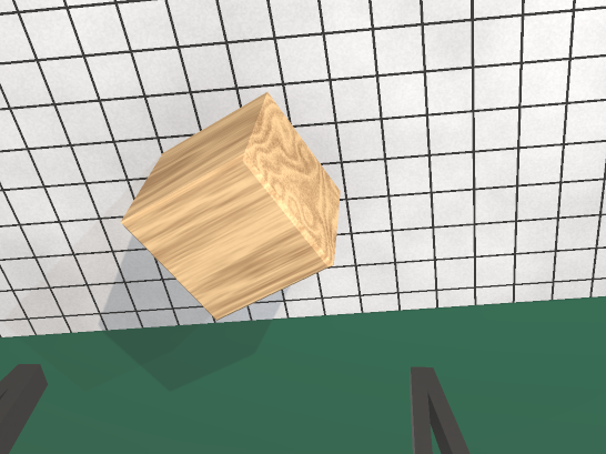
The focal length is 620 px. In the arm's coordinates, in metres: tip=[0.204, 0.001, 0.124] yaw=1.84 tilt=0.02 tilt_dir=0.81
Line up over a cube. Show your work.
Cube: pixel (239, 210)
Where the gripper would land: (272, 198)
Gap right in the image: about -0.009 m
Gap up in the image: about -0.004 m
Image right, in the arm's axes = (cos(yaw), sin(yaw)) = (cos(1.84), sin(1.84)) = (-0.266, 0.964)
Image up, in the arm's axes = (-sin(yaw), cos(yaw)) = (-0.964, -0.266)
Move = gap right * image right + gap up * image up = -0.009 * (-0.266, 0.964) + (-0.004) * (-0.964, -0.266) = (0.006, -0.008) m
Target = tip + move = (0.204, 0.001) + (0.006, -0.008) = (0.210, -0.007) m
Length of the move = sqrt(0.006^2 + (-0.008)^2) = 0.010 m
Lined up before moving (within 0.02 m)? 0.010 < 0.02, so yes
